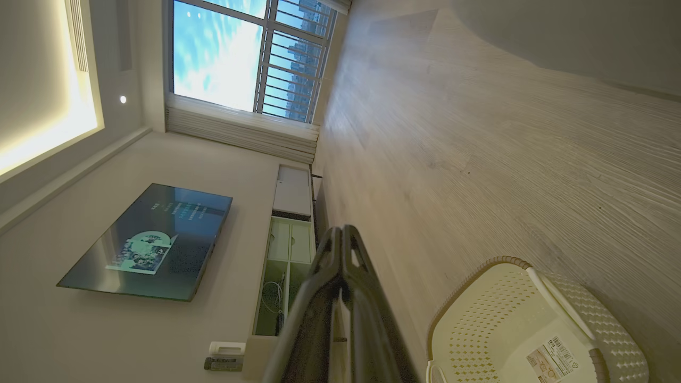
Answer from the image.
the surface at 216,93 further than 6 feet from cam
yes

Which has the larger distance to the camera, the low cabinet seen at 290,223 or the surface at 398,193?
The low cabinet seen at 290,223 is the more distant one.

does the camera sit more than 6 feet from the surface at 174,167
yes

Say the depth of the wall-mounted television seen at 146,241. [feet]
Maybe 6.3 feet.

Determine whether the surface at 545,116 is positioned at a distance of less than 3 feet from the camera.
yes

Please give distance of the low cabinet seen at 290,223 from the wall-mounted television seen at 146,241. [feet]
approx 3.4 feet

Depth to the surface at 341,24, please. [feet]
Approximately 11.4 feet.

